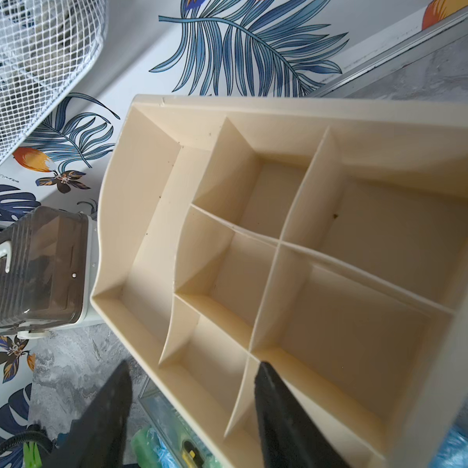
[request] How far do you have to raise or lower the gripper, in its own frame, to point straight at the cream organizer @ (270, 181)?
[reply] up: 3.9cm
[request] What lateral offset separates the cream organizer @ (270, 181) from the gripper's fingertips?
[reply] right: 4.6cm
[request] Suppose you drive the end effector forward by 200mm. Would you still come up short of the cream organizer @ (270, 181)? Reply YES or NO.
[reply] NO
